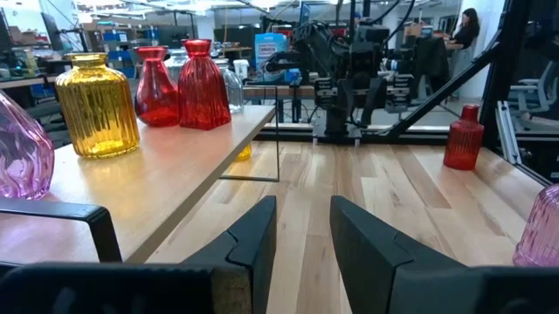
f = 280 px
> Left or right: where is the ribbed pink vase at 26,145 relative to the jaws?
The answer is left.
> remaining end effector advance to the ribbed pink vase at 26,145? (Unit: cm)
Looks like 8.4cm.
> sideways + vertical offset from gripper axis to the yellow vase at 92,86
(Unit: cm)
It's 17.8cm to the left and 3.1cm up.
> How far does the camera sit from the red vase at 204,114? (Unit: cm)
36.2cm.
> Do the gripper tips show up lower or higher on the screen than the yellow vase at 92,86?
In the image, the gripper tips appear lower than the yellow vase at 92,86.
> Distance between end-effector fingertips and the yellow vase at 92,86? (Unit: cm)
24.0cm.
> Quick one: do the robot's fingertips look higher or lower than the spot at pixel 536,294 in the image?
The robot's fingertips are higher in the image.
